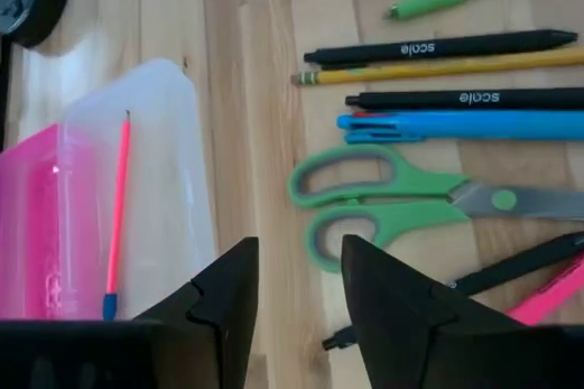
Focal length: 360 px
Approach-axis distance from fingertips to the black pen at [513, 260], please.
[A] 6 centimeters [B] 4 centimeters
A
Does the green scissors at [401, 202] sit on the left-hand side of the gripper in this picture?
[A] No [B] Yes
A
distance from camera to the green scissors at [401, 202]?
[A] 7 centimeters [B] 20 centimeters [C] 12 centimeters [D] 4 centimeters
B
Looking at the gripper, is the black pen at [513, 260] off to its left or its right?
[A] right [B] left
A
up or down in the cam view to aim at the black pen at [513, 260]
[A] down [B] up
A
